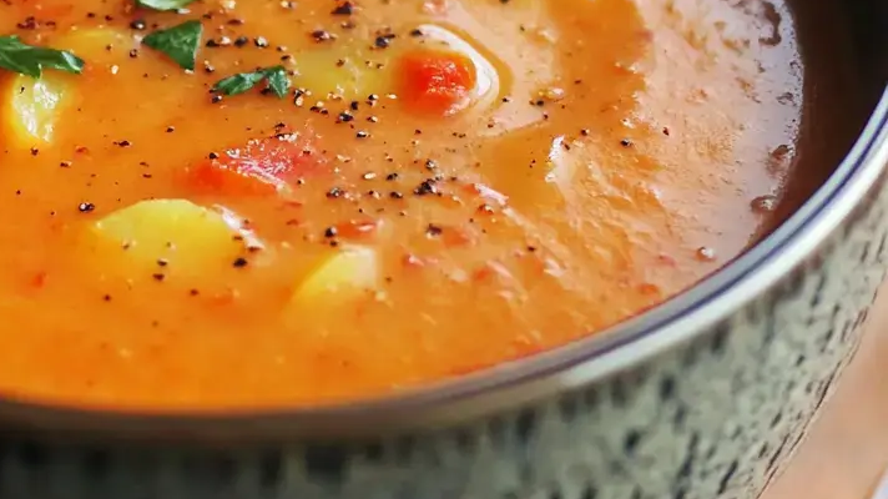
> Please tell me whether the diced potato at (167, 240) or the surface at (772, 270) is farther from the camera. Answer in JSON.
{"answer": "diced potato at (167, 240)"}
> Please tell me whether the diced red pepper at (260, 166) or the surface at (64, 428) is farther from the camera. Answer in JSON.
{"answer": "diced red pepper at (260, 166)"}
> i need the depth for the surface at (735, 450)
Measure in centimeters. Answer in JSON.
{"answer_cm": 28.9}
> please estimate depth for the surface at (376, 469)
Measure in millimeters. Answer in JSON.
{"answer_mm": 269}
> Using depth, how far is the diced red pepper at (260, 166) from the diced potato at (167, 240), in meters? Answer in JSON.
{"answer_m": 0.018}
